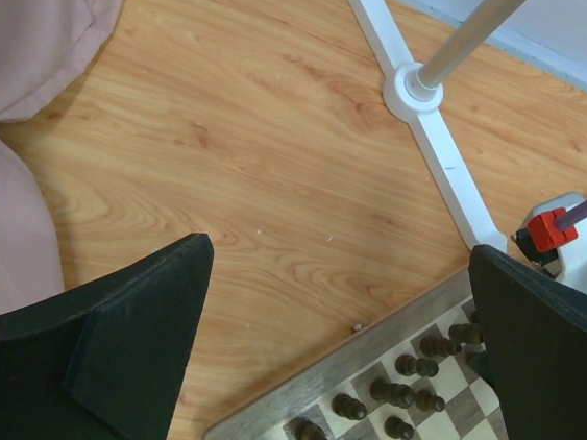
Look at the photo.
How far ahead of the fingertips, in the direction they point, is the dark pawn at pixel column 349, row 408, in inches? 0.5 in
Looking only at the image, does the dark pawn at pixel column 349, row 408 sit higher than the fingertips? no
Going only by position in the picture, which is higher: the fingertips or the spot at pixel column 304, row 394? the fingertips
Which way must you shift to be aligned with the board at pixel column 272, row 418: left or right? left
